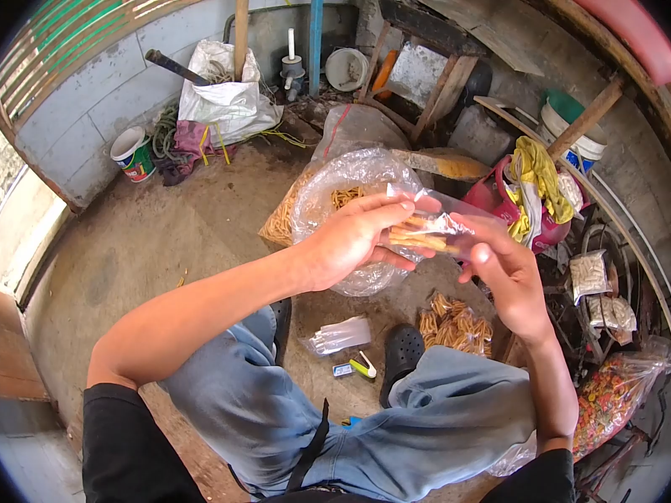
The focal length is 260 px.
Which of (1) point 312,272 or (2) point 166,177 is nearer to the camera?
(1) point 312,272

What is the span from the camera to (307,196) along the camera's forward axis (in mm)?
588

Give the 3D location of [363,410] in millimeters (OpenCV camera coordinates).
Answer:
(83, 476, 661)

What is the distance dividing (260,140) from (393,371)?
3.249 feet

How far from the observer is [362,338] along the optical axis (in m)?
0.720

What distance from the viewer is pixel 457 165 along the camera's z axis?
707mm

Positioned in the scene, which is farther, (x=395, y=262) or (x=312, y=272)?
(x=395, y=262)

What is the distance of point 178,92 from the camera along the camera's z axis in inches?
32.14

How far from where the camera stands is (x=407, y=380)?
1.884 feet

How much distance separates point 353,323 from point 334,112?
72.9cm

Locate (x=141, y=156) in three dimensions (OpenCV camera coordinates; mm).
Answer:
(-802, -401, 787)

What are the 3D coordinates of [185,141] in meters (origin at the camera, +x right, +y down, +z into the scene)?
(-0.580, -0.433, 0.809)

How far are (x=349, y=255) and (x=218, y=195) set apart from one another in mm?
827

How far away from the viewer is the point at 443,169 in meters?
0.698

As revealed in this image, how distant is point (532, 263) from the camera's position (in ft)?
0.608

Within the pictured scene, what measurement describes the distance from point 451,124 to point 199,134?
4.157ft

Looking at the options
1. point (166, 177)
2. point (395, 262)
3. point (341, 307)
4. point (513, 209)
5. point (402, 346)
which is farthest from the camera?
point (166, 177)

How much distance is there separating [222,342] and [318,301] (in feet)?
1.775

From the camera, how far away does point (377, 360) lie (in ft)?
2.371

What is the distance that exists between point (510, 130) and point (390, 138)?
0.543 metres

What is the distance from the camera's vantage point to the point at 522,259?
18.9cm

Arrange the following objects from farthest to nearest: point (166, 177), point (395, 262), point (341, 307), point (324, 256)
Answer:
point (166, 177) → point (341, 307) → point (395, 262) → point (324, 256)
